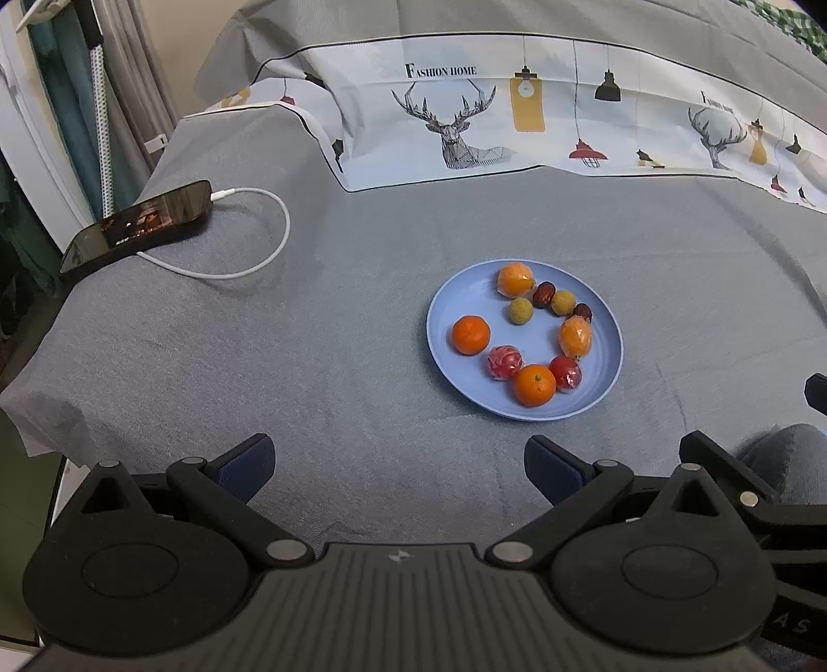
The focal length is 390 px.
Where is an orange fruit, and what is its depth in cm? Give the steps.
Location: (469, 334)
Edges: (451, 335), (490, 335)
Size in pixels = 490 - 451 = 39 px
Physical size: about 3.7 cm
Depth = focal length * physical size / size in pixels = 390 * 3.7 / 39 = 37.0 cm
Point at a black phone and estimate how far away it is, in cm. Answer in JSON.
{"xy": [173, 215], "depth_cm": 27.0}
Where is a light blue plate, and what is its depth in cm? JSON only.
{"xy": [469, 292], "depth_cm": 40.8}
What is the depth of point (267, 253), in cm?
30.5
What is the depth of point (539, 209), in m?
0.507
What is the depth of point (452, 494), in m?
0.293
